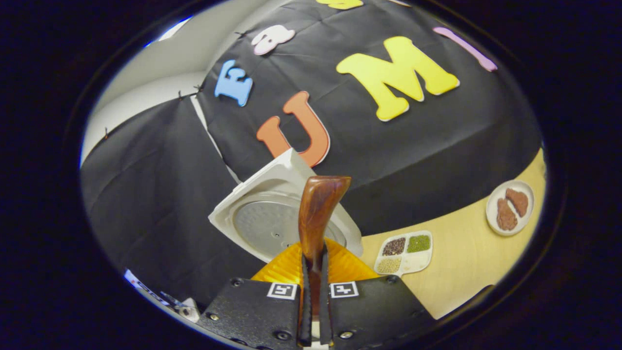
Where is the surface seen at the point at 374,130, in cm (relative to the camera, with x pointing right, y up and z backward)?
(20.1, 16.2, -45.0)

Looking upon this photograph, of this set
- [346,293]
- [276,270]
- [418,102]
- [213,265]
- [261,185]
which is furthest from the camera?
[213,265]

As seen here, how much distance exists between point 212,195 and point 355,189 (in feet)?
2.180

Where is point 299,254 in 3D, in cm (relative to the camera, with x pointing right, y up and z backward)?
(-0.9, -7.0, -10.7)

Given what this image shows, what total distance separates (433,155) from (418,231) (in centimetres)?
27.3

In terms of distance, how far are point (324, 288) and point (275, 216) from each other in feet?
0.531

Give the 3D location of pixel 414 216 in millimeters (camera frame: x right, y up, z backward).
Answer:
(378, -172, -462)

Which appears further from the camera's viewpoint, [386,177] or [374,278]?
[386,177]

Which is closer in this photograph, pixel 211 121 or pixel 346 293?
pixel 346 293

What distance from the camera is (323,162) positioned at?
1.801 ft

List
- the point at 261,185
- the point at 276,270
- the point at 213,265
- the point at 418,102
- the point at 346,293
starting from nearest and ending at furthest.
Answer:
the point at 346,293, the point at 276,270, the point at 261,185, the point at 418,102, the point at 213,265

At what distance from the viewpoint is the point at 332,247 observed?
115 millimetres

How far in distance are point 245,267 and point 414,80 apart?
1.250m

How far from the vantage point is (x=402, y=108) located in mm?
389

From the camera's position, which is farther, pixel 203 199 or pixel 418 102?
pixel 203 199

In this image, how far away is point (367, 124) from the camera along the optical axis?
17.87 inches

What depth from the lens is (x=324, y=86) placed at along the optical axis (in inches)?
18.47

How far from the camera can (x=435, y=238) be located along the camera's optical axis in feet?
0.967

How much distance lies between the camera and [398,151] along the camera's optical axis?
0.434 m

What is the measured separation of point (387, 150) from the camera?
44.7 centimetres

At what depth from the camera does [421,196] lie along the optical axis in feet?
1.434

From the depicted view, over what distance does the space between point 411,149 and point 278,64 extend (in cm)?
62.5

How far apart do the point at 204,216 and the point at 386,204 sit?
0.862m
